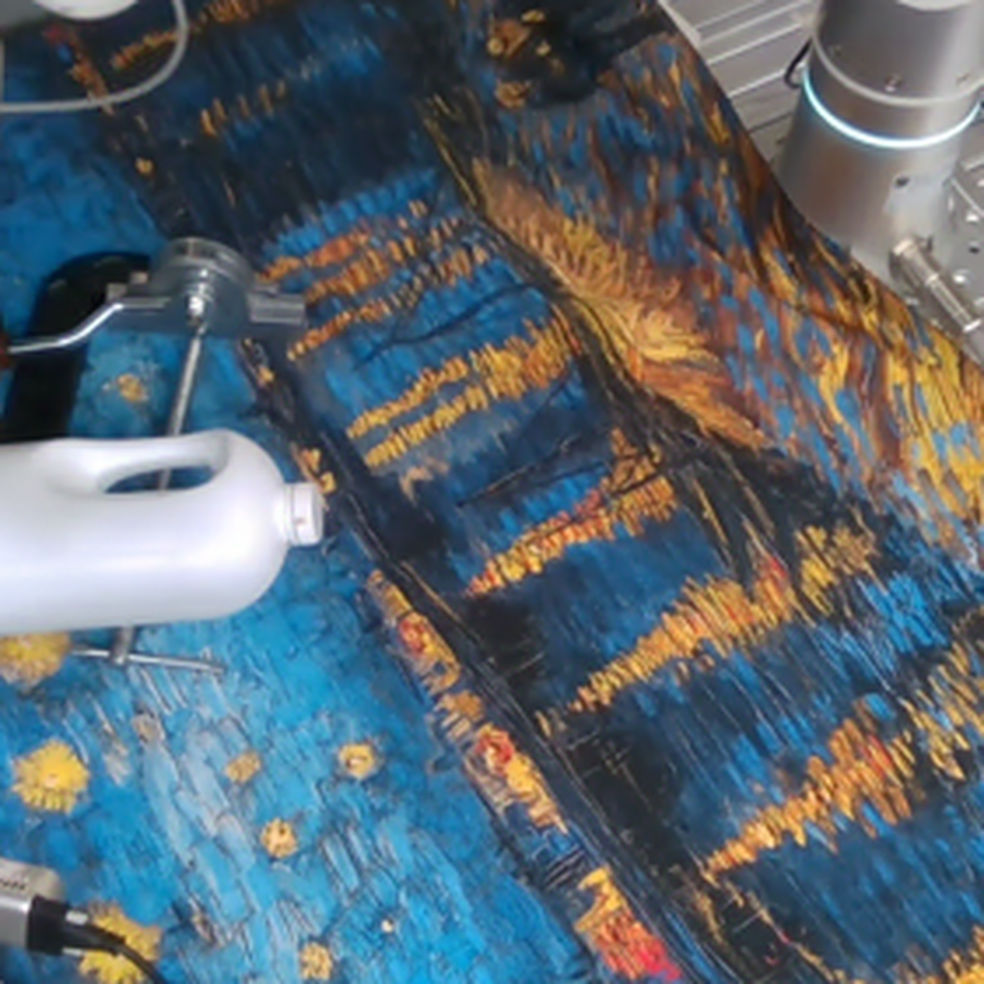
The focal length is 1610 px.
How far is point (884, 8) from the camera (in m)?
1.014
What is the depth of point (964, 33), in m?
1.018
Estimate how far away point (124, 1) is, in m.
0.868
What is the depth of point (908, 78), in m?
1.051
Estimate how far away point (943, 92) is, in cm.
106.3
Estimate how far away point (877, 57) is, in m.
1.047
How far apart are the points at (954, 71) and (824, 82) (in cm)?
9.2
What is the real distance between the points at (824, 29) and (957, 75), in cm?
9.4
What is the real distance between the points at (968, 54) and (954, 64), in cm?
1.1
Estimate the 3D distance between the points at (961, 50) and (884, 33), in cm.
5.1
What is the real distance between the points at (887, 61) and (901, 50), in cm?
1.3
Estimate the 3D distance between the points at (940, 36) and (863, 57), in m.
0.054
